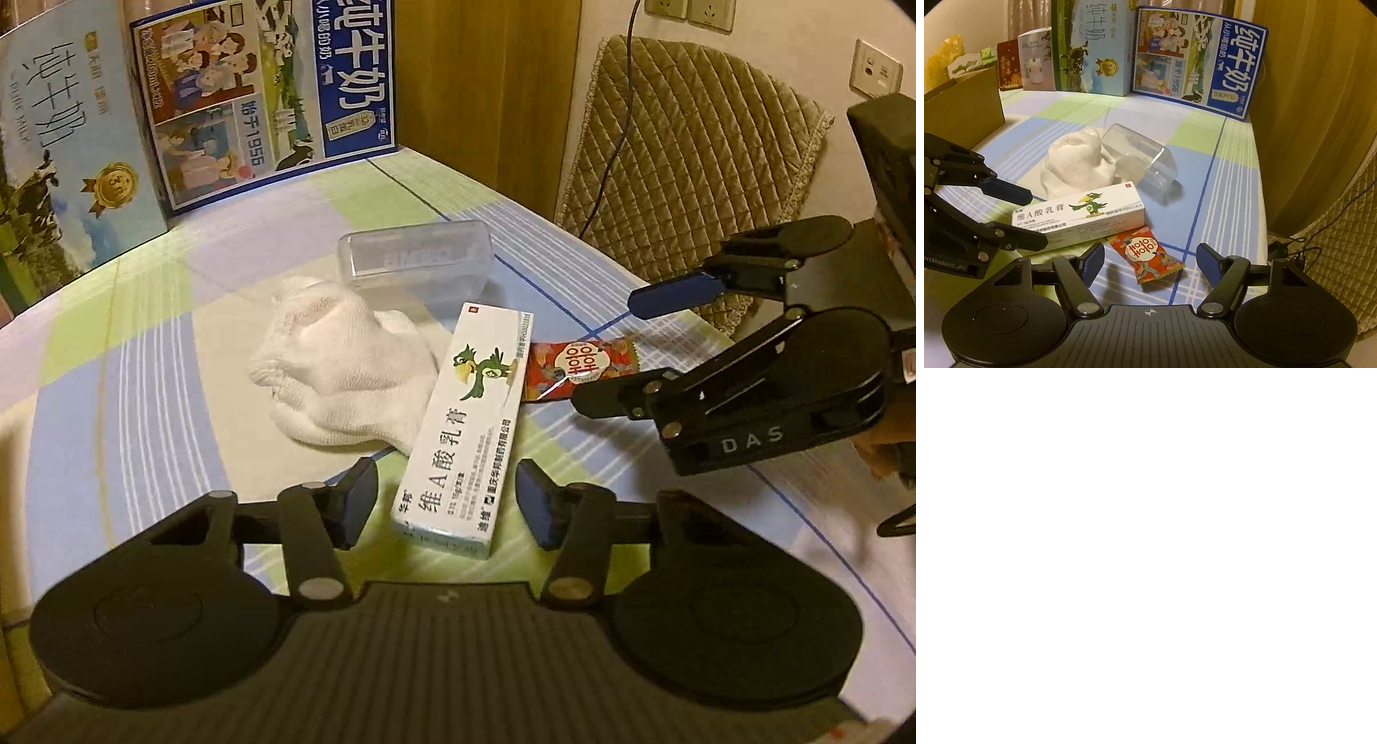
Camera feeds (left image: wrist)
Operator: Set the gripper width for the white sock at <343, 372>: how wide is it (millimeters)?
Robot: 81
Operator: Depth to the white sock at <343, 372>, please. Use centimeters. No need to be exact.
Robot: 18
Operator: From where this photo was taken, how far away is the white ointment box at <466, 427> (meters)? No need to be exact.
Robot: 0.17
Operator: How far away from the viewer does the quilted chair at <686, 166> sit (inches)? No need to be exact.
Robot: 22
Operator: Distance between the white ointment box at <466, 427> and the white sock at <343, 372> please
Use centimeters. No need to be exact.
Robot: 6
